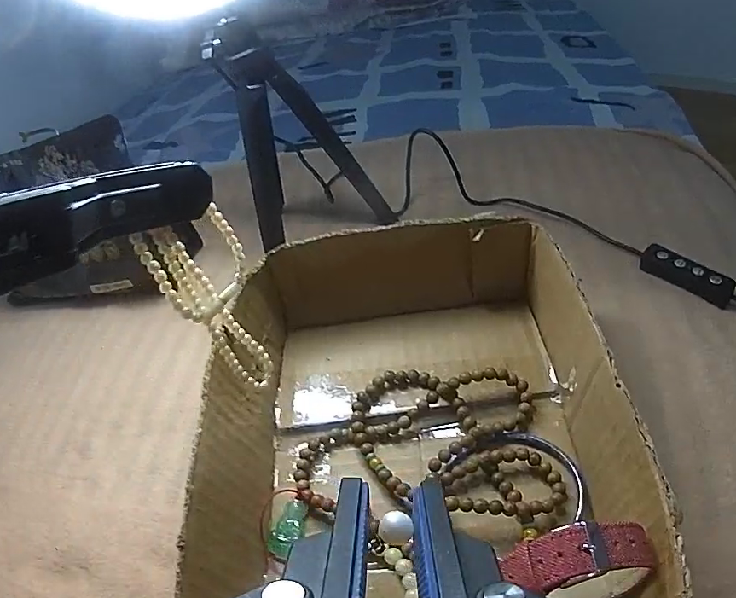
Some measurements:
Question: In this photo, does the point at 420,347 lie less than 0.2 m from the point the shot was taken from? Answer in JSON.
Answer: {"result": false}

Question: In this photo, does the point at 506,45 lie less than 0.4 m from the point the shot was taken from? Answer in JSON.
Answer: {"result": false}

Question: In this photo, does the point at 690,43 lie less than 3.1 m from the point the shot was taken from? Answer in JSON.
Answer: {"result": true}

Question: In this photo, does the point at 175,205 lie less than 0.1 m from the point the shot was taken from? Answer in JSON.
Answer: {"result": false}

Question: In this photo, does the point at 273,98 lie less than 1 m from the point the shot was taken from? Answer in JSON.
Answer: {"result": true}

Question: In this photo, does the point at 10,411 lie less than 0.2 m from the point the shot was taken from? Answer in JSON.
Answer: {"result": false}

